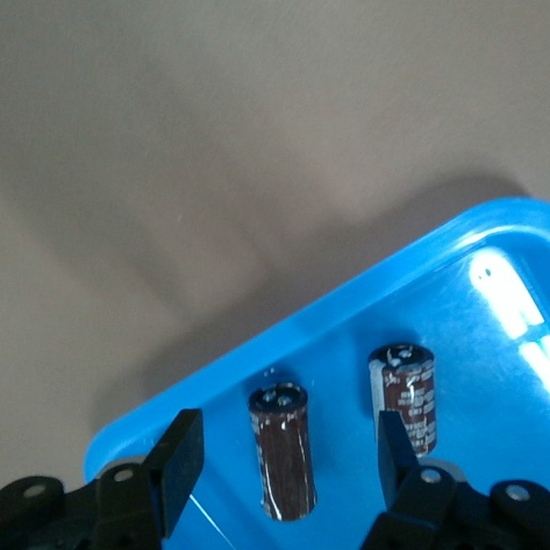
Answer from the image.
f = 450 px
Depth to the dark brown cylindrical electrolytic capacitor @ x=279, y=407, please.
=> 8.2 inches
Hey, how wide's the dark brown cylindrical electrolytic capacitor @ x=279, y=407?
=> 0.9 inches
what length is the dark brown cylindrical electrolytic capacitor @ x=279, y=407
=> 2.6 inches
